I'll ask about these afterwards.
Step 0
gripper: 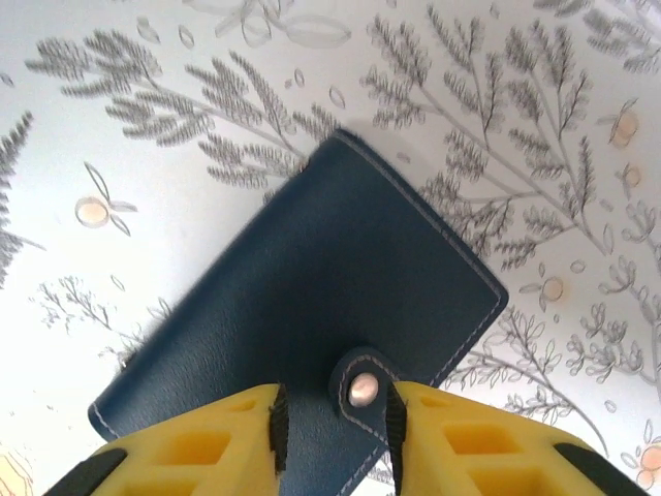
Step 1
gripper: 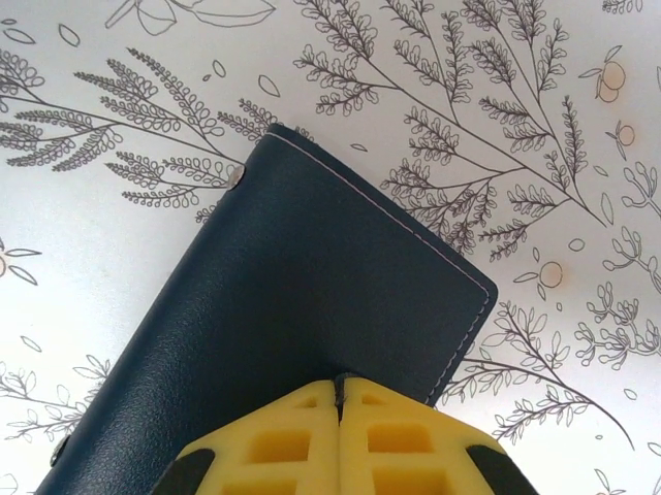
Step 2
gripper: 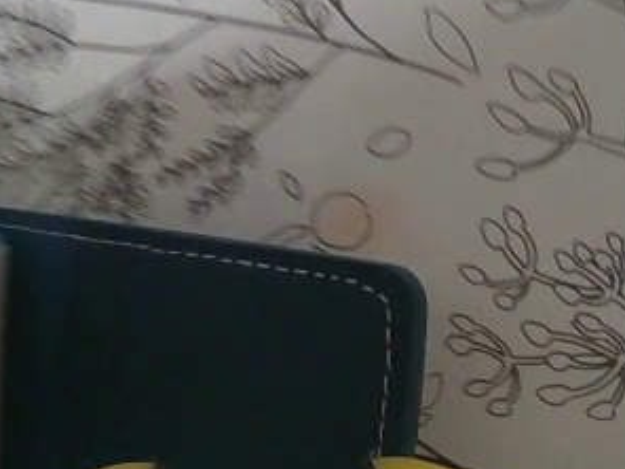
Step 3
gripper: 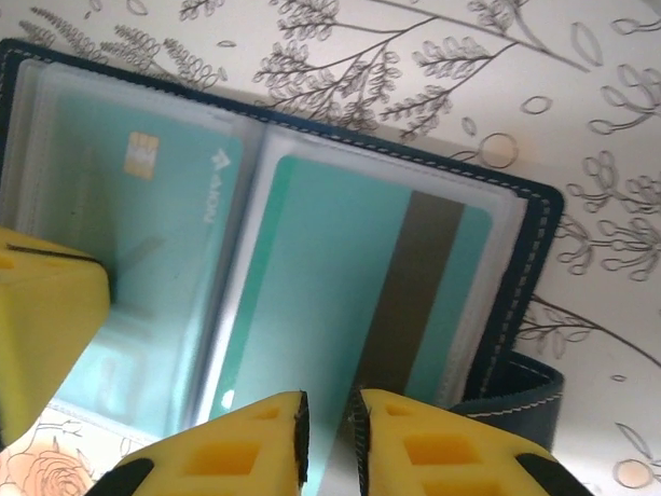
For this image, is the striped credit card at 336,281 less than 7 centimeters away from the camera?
no
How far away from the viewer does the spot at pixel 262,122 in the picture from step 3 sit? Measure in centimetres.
11.0
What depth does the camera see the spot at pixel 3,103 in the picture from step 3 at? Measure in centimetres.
12.2
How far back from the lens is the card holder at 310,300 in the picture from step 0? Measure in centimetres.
11.7
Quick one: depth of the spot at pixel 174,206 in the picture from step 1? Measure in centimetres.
10.4
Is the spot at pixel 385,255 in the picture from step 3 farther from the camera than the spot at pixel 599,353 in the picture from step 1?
no
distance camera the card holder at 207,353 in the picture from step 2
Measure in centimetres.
12.9
